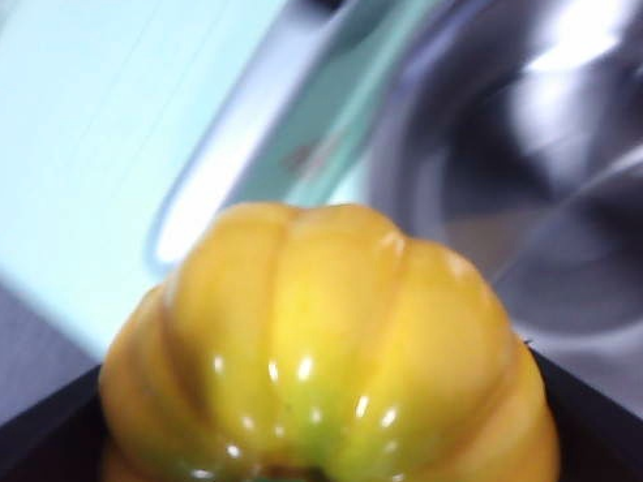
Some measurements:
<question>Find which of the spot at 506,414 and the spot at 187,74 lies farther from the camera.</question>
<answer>The spot at 187,74</answer>
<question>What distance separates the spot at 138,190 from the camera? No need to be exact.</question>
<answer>Approximately 25 cm</answer>
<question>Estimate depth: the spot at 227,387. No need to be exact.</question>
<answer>Approximately 8 cm</answer>
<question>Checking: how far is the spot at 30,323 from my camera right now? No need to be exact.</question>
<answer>Approximately 36 cm</answer>
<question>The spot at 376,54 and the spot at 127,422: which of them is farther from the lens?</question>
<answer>The spot at 376,54</answer>
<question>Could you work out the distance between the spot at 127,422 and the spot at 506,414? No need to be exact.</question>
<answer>Approximately 5 cm</answer>
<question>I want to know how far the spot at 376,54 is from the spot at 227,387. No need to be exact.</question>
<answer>Approximately 17 cm</answer>
